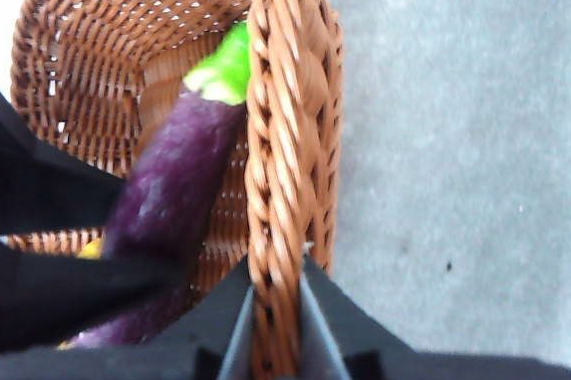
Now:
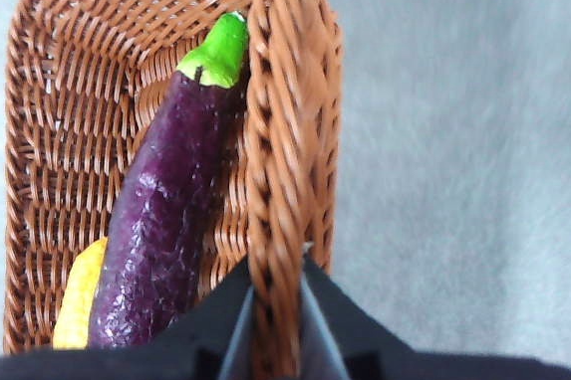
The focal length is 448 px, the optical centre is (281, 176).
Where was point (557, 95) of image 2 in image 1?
out of view
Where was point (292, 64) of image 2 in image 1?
moved
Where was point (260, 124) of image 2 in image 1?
moved
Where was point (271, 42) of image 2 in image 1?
moved
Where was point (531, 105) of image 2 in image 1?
out of view
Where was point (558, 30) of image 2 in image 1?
out of view
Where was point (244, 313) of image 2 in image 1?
on the gripper
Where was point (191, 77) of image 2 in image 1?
moved
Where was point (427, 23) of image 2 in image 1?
out of view
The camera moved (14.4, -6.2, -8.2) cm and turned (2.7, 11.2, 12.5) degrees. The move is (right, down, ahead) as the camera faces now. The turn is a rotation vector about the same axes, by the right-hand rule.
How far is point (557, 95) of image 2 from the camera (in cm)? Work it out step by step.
In image 1: out of view, so can't triangulate
Depth by eye ≈ 24.0 cm
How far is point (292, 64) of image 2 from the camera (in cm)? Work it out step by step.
In image 1: it moved, so can't triangulate
Depth by eye ≈ 10.9 cm
